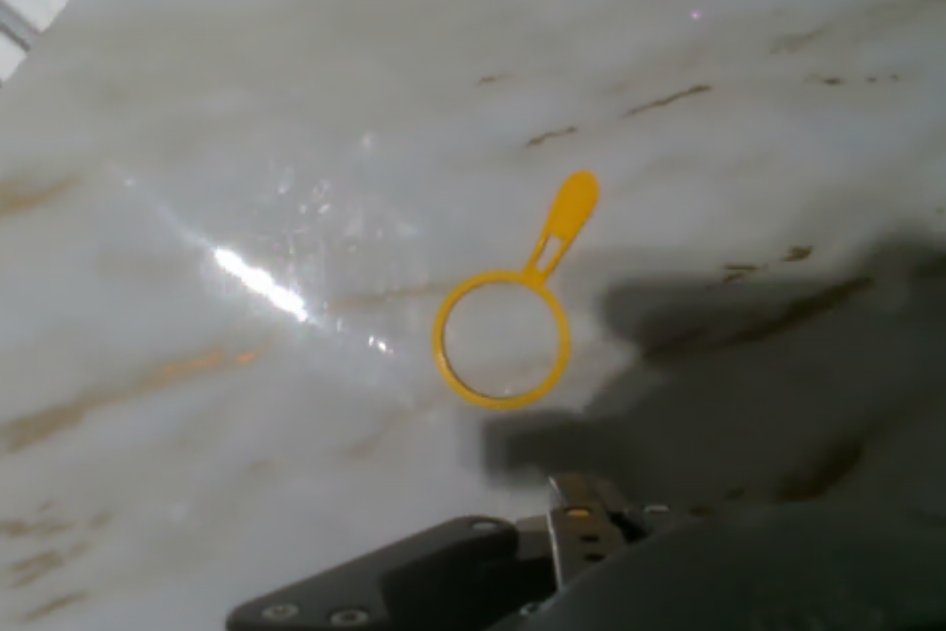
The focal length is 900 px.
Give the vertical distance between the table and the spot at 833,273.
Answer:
0.0 centimetres.
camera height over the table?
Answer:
39.4 centimetres.
